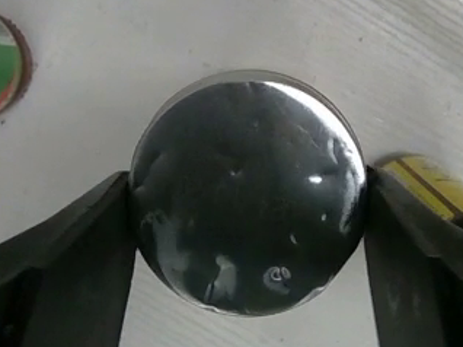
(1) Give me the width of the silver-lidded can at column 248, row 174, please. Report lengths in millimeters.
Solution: Close to 53 millimeters.
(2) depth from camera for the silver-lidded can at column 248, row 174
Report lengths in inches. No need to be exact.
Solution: Roughly 5 inches.
